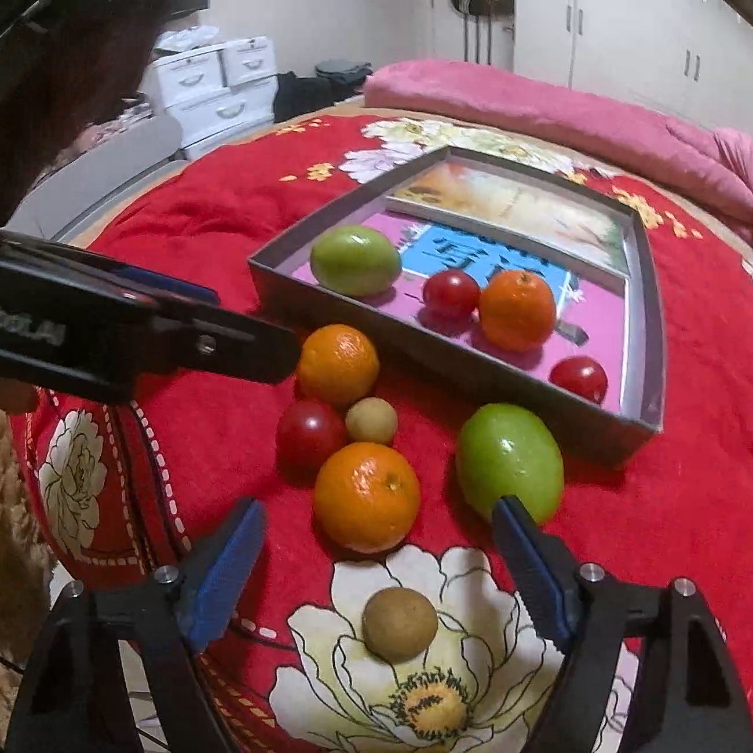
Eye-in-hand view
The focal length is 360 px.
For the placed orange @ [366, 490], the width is 40 mm.
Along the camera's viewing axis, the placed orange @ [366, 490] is 123 mm out.
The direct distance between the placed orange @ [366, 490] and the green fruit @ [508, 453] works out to 53 mm.
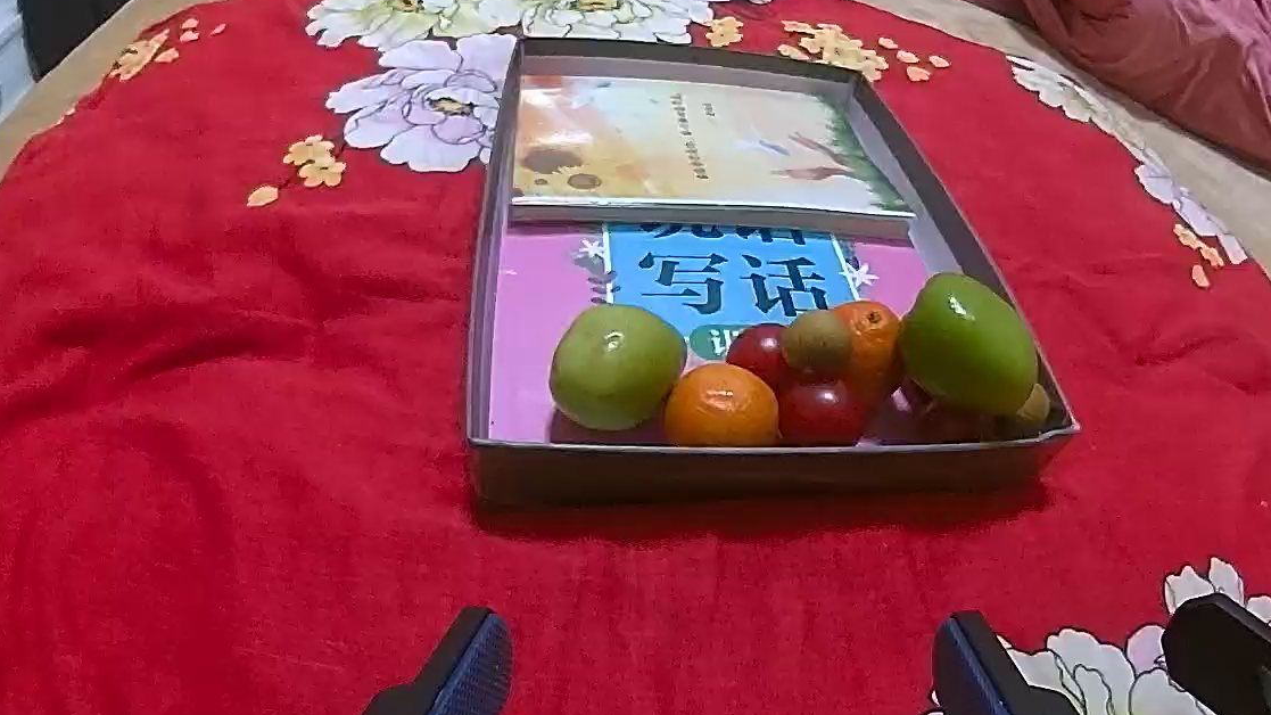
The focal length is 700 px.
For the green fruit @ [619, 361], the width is 39 mm.
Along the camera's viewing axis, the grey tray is 211 mm out.
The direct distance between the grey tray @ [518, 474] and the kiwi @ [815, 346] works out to 108 mm.
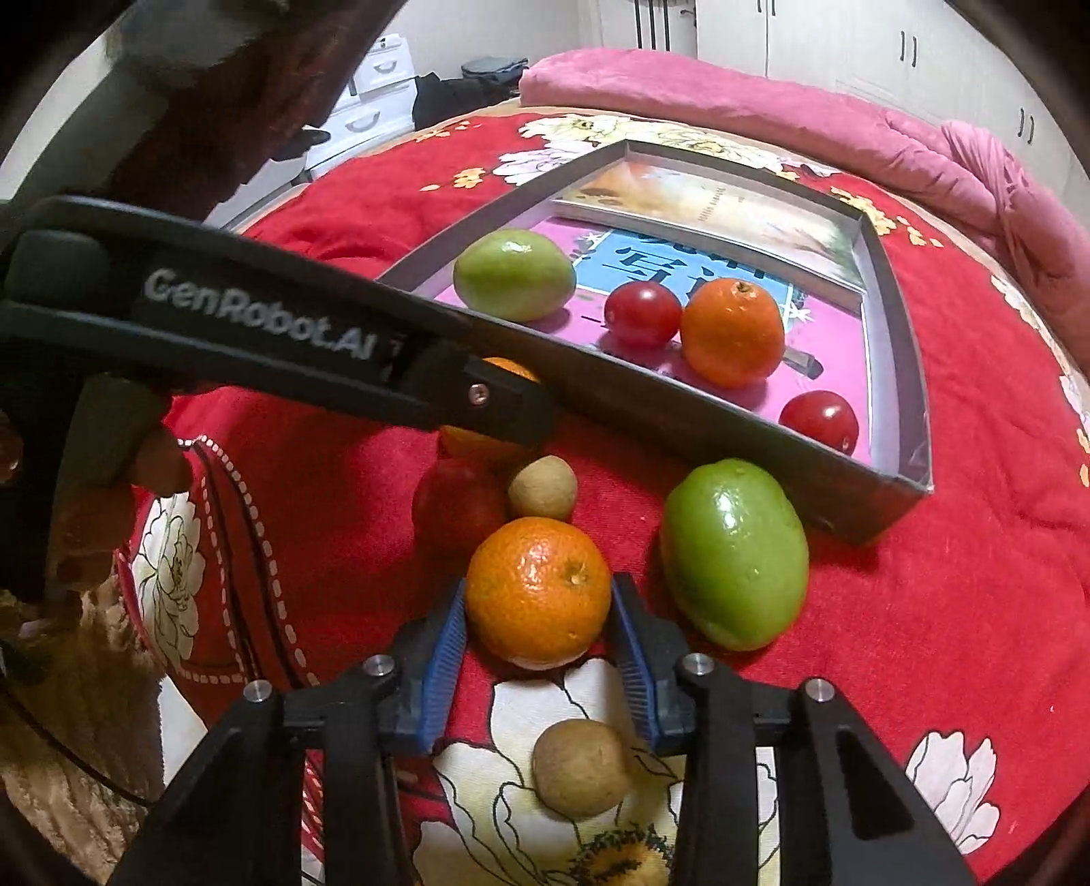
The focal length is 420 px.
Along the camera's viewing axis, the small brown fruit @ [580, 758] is 83 mm out.
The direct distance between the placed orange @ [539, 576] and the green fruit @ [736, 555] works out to 50 mm.
